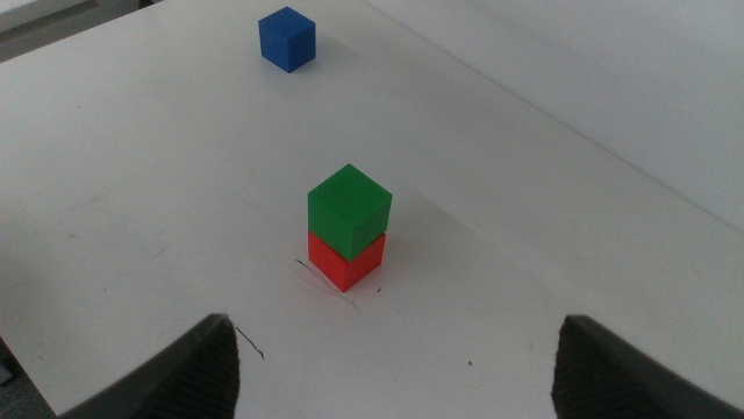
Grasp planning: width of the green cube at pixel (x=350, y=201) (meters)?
0.067 m.
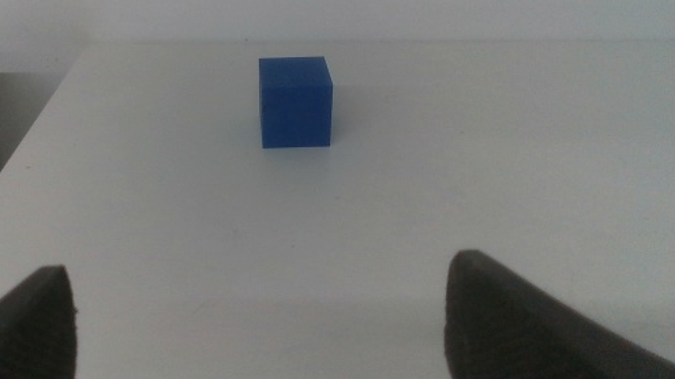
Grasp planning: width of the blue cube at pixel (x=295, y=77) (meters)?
0.050 m.
